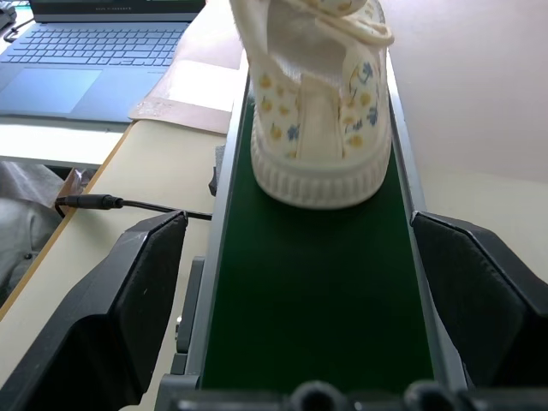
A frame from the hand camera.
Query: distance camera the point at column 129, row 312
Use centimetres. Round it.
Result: The camera is 6 cm from the point at column 129, row 312.
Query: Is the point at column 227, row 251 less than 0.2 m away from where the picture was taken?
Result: yes
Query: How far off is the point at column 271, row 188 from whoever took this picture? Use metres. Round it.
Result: It's roughly 0.16 m from the lens.
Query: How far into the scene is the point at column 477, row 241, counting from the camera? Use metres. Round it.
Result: That's 0.07 m.
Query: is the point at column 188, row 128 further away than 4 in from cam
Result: yes
